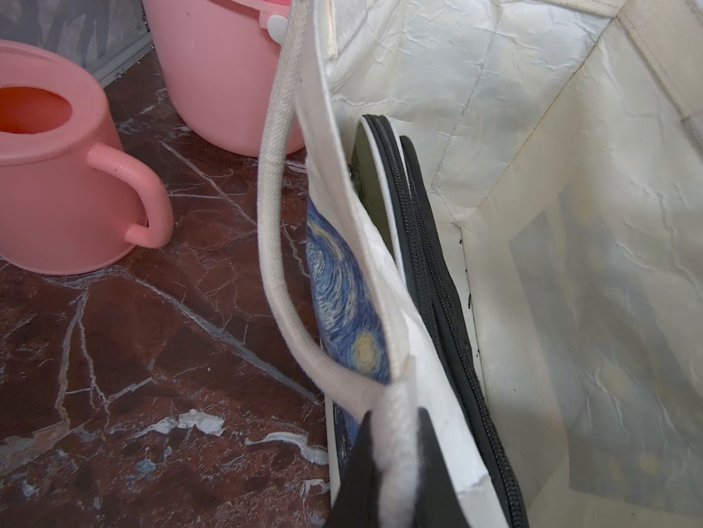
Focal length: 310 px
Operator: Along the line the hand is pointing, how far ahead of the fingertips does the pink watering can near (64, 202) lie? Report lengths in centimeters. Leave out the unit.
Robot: 12.6
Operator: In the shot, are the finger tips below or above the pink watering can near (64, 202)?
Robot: below
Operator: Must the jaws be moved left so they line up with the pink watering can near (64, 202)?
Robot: yes
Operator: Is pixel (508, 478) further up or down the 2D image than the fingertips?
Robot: down
